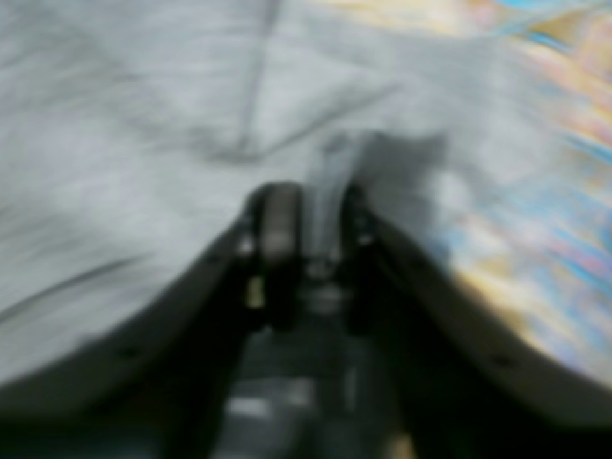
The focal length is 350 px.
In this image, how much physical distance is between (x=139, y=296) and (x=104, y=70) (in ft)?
0.257

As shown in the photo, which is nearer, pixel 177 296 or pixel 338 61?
pixel 177 296

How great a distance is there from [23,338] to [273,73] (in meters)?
0.118

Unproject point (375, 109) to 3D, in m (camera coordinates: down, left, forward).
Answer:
(-0.044, -0.026, 0.129)

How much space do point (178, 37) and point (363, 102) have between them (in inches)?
2.75

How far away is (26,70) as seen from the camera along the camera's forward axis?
0.117 meters

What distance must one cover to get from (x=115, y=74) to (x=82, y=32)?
0.062ft

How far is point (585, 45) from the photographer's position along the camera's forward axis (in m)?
0.151

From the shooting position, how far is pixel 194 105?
11.8 centimetres

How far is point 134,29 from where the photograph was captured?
0.407ft

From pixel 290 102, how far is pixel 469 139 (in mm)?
73

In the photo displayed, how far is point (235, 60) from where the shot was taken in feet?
0.393

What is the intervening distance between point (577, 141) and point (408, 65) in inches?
3.26

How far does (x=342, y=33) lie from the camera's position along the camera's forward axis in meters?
0.127

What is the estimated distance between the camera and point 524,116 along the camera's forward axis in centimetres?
14.2

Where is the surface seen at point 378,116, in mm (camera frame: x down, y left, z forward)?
(-42, -27, 129)

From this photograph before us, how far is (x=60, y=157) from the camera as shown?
0.365ft

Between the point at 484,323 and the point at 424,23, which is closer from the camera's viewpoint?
the point at 484,323

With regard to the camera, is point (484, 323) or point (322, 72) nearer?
point (484, 323)

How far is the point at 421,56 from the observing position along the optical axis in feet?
0.433

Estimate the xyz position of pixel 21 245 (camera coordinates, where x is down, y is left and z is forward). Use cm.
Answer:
(0.5, 8.7, 10.9)
